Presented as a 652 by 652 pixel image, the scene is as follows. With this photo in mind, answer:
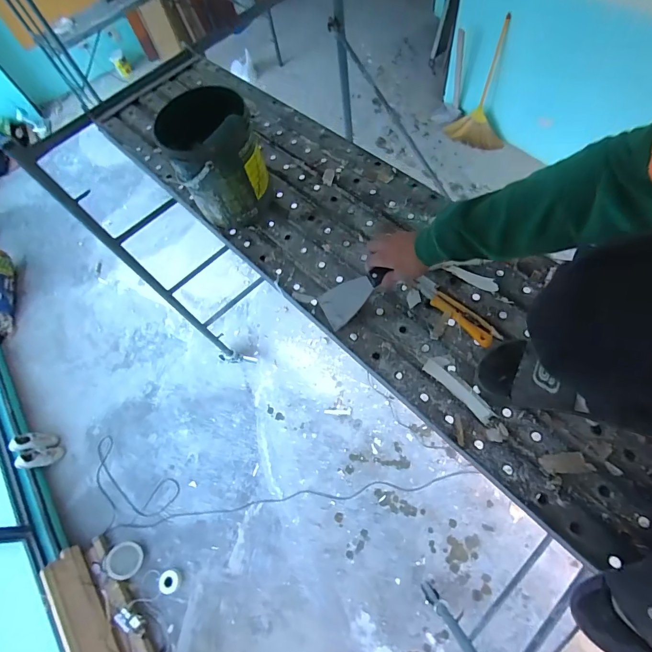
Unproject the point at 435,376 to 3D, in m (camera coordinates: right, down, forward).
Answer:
(0.179, 0.083, 0.617)

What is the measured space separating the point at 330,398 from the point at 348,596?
1083 millimetres

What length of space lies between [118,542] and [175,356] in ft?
3.868

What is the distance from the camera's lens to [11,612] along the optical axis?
179.4 cm

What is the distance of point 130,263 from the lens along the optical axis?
1.491 meters

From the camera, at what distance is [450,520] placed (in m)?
2.107

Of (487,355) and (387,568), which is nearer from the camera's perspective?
(487,355)

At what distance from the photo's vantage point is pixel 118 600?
202.3 centimetres

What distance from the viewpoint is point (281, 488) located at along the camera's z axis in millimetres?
2275

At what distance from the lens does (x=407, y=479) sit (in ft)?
7.307

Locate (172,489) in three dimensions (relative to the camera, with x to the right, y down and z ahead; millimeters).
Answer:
(-938, 999, 2317)

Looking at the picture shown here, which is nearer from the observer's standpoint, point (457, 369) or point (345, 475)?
point (457, 369)

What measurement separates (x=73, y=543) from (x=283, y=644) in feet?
4.302

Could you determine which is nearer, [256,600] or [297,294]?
[297,294]

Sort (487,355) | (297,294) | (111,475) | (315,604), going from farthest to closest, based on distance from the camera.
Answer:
1. (111,475)
2. (315,604)
3. (297,294)
4. (487,355)

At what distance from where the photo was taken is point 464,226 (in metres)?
0.474

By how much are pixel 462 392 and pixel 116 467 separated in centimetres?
250.6

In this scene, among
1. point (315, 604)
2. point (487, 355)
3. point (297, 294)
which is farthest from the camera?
point (315, 604)

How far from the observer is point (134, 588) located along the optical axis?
2.071 metres

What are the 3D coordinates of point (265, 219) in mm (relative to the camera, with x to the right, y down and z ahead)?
(-128, -227, 806)

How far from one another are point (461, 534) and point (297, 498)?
0.932 meters

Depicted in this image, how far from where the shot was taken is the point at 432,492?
217.6 cm

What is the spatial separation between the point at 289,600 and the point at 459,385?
199.6 cm
